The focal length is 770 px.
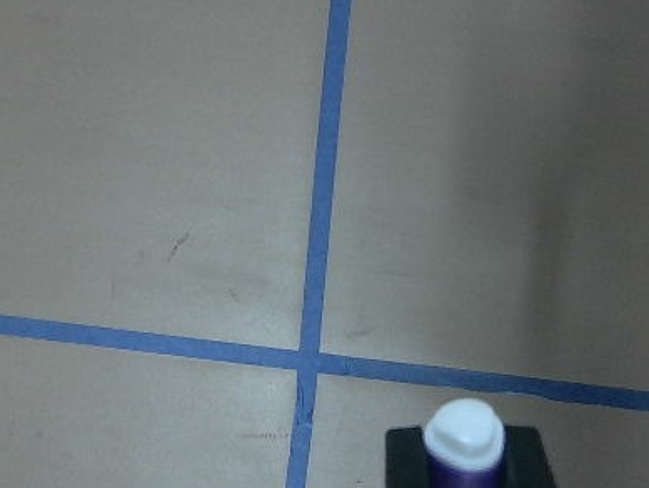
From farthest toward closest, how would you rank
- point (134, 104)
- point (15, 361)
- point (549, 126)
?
1. point (15, 361)
2. point (134, 104)
3. point (549, 126)

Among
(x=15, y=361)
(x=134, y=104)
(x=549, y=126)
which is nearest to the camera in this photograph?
(x=549, y=126)

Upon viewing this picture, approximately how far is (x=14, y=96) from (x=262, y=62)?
12.5cm

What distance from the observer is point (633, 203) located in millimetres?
363

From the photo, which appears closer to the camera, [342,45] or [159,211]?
[342,45]

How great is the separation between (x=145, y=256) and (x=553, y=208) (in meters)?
0.204

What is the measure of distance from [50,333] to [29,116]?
110 millimetres

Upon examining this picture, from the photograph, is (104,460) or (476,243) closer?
(476,243)

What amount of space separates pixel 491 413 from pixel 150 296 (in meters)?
0.274

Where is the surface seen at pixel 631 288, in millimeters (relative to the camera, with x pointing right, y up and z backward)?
(151, -22, -369)

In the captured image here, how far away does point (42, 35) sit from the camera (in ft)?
1.278

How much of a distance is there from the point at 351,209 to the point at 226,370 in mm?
104

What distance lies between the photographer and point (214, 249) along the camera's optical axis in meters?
0.394

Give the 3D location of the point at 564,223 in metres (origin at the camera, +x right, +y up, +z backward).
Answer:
(0.117, 0.010, -0.369)

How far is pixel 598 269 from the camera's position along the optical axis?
37.0 cm

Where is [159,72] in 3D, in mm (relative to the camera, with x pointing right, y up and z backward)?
(-81, 84, -385)

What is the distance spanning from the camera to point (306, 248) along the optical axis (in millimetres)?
388

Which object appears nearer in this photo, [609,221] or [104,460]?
[609,221]

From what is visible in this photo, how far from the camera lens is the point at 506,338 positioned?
0.381 m

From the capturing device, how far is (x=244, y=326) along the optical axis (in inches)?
15.65

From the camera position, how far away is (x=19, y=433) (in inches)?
16.58

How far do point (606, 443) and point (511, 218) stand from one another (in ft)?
0.405

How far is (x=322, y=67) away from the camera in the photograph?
1.226 ft
